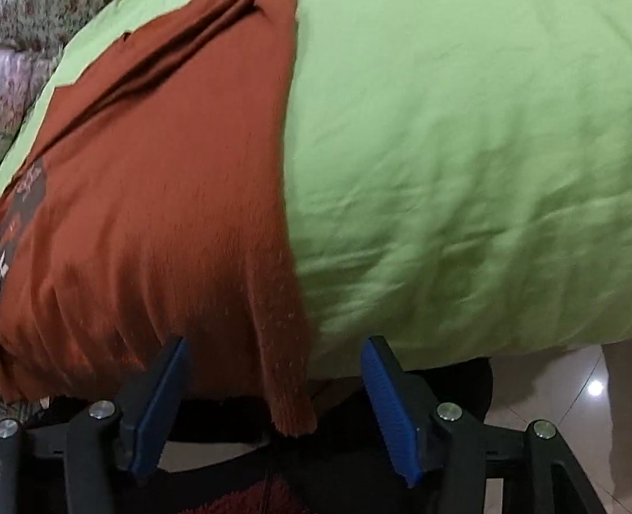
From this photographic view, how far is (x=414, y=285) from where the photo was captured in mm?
119

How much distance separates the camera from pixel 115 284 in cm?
16.8

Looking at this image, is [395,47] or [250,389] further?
[250,389]

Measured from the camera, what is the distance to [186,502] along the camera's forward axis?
20.4cm

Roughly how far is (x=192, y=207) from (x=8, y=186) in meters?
0.425

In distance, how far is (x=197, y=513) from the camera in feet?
0.635

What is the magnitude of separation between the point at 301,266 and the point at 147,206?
0.307 ft

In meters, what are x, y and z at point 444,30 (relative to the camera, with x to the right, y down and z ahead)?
(0.056, -0.092, 0.116)

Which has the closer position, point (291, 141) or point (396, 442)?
point (396, 442)

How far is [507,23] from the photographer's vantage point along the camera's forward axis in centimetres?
10.3

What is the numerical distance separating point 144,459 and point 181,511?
0.205 meters

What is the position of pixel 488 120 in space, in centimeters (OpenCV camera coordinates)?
(5.7, -4.3, 9.8)

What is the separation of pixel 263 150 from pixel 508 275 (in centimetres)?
10.1

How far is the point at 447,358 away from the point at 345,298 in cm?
5.7

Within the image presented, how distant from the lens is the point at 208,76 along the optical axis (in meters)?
0.202

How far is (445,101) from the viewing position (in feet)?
0.345

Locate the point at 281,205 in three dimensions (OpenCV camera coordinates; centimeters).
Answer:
(-1.2, -1.8, 12.4)

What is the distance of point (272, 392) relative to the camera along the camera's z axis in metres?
0.164

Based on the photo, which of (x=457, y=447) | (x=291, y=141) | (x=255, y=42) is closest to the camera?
(x=457, y=447)

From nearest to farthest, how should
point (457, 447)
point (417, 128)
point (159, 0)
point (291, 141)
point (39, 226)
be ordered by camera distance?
point (457, 447) < point (417, 128) < point (291, 141) < point (39, 226) < point (159, 0)

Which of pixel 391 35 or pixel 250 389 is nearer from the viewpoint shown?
pixel 391 35

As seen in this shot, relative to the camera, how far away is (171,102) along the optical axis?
0.218 metres

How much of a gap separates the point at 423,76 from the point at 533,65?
0.141ft
